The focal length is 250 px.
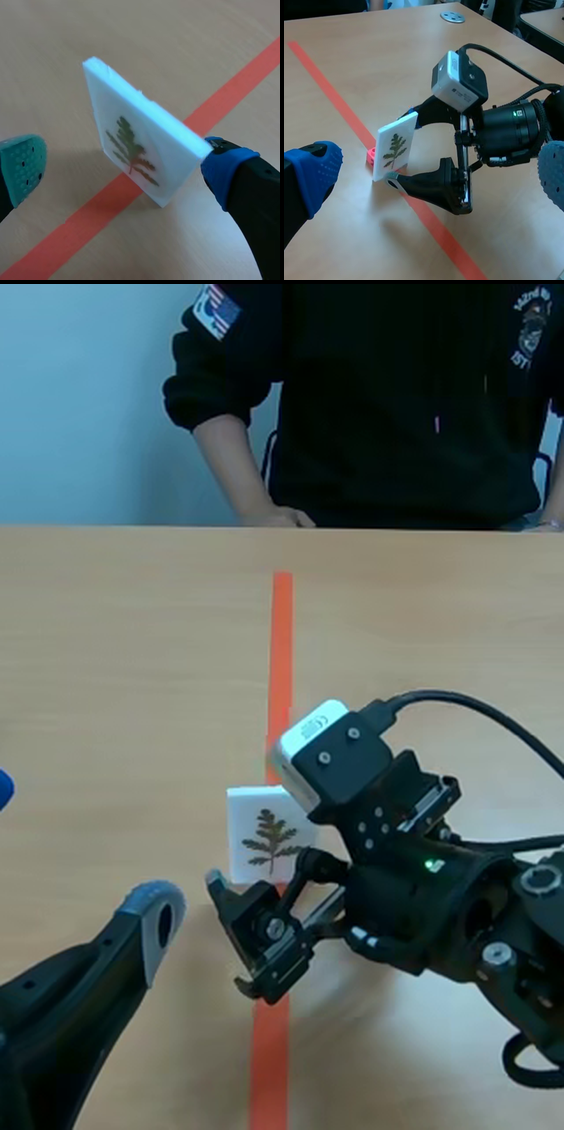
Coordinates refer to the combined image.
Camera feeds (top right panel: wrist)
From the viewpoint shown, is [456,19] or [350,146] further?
[456,19]

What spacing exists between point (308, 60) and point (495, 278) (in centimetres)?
44.5

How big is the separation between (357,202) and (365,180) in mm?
31

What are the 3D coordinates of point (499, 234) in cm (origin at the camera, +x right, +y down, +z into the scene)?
(9.1, 11.4, 30.1)

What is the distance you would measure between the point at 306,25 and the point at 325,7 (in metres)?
0.300

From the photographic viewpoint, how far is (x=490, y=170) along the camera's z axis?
0.361 m

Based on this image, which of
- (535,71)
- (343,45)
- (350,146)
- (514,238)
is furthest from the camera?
(535,71)

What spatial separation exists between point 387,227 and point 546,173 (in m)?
0.214

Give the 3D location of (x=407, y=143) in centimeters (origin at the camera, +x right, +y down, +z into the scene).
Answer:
(-2.0, 0.4, 29.5)

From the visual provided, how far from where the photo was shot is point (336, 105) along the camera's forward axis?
1.264 feet

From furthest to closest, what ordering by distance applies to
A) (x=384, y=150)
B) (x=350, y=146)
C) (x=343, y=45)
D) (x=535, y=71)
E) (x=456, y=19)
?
(x=456, y=19) > (x=535, y=71) > (x=343, y=45) > (x=350, y=146) > (x=384, y=150)

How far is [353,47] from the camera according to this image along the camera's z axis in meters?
0.493

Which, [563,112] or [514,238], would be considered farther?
[514,238]

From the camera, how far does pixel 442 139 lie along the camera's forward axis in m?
0.382

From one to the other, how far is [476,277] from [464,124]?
16.5 centimetres

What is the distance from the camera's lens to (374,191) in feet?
1.003

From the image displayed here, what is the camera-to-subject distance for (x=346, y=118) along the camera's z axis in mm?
373

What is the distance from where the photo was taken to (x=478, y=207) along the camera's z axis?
1.046 feet

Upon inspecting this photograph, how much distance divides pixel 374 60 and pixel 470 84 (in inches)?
12.78

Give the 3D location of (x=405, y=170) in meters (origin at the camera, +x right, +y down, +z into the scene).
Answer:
(-0.025, 0.041, 0.333)

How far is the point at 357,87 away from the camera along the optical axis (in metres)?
0.421

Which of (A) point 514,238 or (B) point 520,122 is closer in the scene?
(B) point 520,122

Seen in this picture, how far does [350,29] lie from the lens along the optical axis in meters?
0.537
